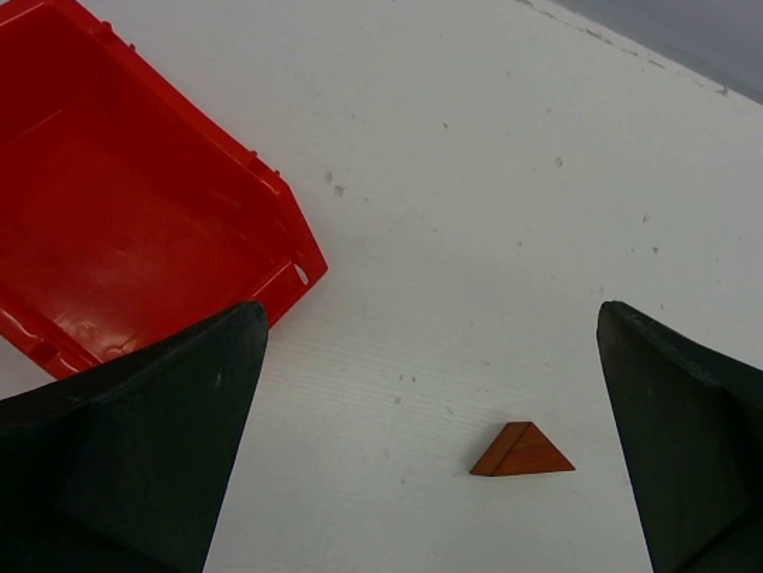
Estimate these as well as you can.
[request] How far past the fingertips, in the pointing direction, is the red plastic bin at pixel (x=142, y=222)? Answer in a sentence.
[reply] Measured along the approach axis, the fingertips are short of the red plastic bin by 5.3 inches.
[request] Which side would I find the red plastic bin on relative to my fingers, left or right? Answer in a sentence.
[reply] Compared with the jaws, the red plastic bin is off to the left.
